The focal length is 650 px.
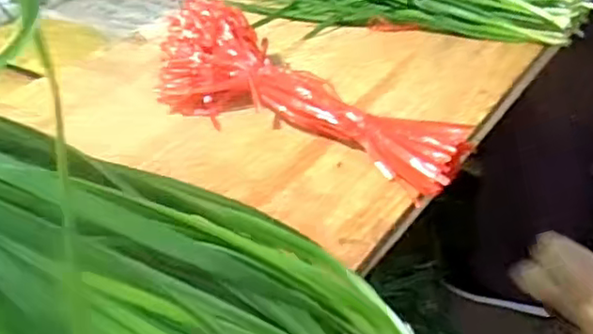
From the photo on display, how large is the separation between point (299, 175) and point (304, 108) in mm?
66

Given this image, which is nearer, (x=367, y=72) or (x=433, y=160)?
(x=433, y=160)

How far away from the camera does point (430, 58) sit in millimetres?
702

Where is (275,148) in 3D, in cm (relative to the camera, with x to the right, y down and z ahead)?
(-1.8, -1.7, 58.1)

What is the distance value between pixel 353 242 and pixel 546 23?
1.233 ft

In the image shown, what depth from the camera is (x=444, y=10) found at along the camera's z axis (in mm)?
747

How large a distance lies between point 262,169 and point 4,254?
0.34m

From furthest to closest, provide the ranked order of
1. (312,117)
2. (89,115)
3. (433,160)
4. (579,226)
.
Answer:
(579,226) > (89,115) > (312,117) > (433,160)

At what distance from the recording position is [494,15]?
0.71 meters

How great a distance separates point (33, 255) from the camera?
23.3cm

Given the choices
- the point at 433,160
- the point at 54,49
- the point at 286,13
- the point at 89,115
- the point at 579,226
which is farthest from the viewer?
the point at 54,49

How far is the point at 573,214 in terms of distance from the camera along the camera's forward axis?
3.586 feet

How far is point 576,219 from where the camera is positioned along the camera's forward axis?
1.09m

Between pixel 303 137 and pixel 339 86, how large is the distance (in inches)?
4.17

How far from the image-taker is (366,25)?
2.560ft

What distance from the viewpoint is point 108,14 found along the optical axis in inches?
61.44

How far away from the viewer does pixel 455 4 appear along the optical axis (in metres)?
0.74

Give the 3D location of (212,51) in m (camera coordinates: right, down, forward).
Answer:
(-0.080, -0.110, 0.622)

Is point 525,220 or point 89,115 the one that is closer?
point 89,115

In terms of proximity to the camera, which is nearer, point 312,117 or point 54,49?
point 312,117

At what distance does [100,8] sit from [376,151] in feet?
4.12

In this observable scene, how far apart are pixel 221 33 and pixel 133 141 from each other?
0.13m

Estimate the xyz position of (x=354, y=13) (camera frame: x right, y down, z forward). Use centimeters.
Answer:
(7.0, -18.4, 78.4)
